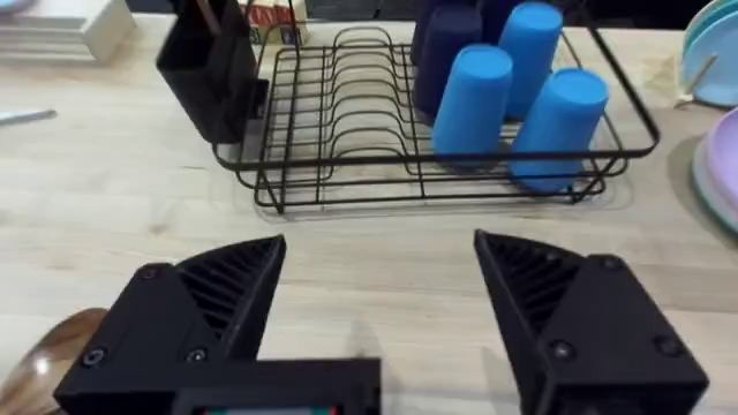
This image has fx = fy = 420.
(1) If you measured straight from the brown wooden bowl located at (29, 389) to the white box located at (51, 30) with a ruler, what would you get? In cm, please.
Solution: 48.3 cm
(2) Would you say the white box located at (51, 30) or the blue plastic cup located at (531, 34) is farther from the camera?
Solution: The white box
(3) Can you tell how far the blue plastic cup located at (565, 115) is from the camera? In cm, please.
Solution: 36.7 cm
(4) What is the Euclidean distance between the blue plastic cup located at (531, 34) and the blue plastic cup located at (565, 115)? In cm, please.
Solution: 11.3 cm
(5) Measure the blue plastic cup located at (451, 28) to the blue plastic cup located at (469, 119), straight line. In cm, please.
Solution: 9.6 cm
